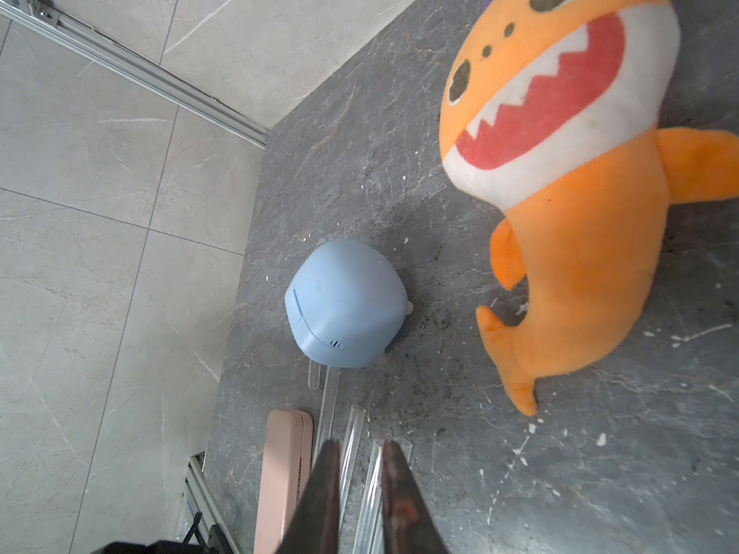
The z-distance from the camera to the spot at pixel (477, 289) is 25 cm.
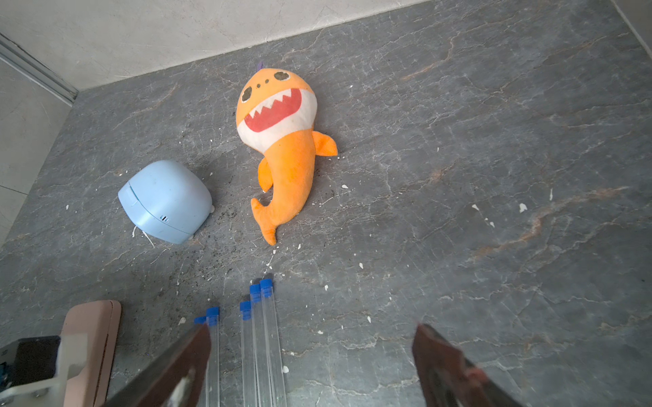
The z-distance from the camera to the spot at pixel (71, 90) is 63 cm.
